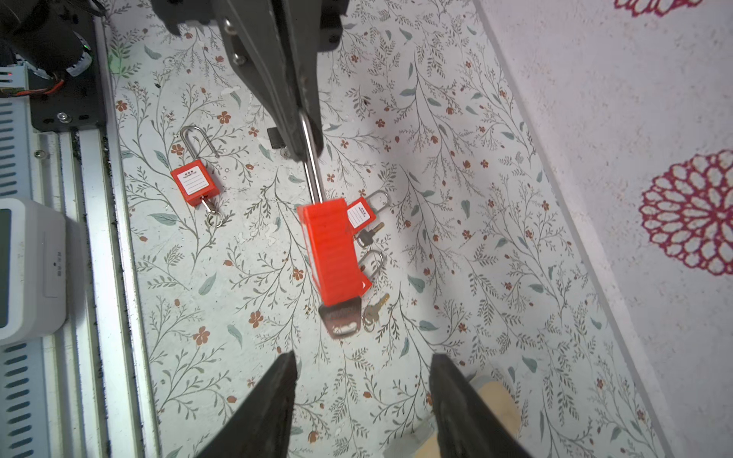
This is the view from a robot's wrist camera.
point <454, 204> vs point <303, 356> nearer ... point <303, 356>
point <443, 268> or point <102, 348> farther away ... point <443, 268>
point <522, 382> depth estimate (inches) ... 16.0
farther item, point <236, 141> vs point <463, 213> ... point <463, 213>
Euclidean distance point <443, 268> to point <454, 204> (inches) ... 4.3
